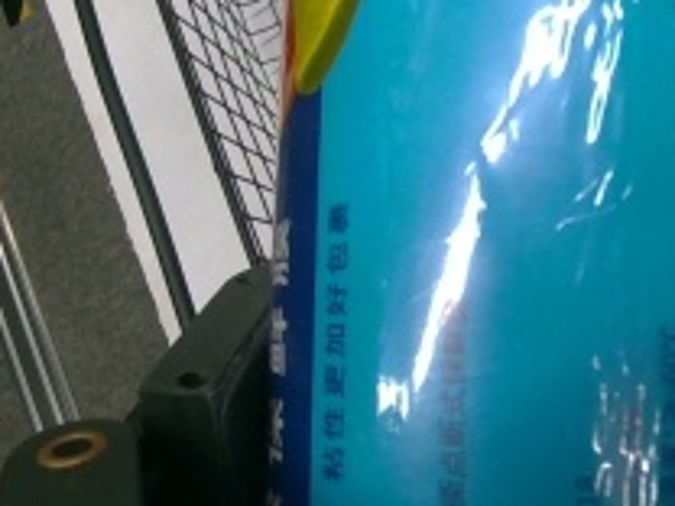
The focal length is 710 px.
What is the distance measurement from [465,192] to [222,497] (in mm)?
40

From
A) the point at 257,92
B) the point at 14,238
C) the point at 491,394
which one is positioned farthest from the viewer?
the point at 14,238

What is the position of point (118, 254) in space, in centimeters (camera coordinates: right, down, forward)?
(-32.4, 0.3, 112.4)

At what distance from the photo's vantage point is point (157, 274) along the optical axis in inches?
11.77

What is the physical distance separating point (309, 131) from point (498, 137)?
1.9 cm

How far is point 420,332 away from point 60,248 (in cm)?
119.4

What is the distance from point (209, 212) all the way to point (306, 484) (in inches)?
9.08

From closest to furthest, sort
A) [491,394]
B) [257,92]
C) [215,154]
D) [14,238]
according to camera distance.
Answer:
[491,394], [215,154], [257,92], [14,238]

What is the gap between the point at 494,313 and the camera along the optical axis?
2.36 inches

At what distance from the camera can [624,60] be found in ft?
0.19

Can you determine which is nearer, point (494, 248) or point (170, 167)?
point (494, 248)

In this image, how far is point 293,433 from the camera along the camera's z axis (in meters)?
0.07

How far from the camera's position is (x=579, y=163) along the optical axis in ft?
0.19

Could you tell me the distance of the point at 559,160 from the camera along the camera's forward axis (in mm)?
59

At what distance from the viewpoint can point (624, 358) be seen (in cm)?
5.8

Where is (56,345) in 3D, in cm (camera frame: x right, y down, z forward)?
(-42.9, 14.5, 116.6)

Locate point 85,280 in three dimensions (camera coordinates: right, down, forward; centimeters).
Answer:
(-37.9, 4.3, 114.8)

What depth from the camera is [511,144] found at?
0.06 metres

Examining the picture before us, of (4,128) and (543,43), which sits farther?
(4,128)

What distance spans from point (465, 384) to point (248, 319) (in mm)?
33

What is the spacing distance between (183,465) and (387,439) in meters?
0.02

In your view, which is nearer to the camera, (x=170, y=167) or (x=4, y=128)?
(x=170, y=167)

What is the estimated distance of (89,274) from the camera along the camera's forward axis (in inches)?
45.14
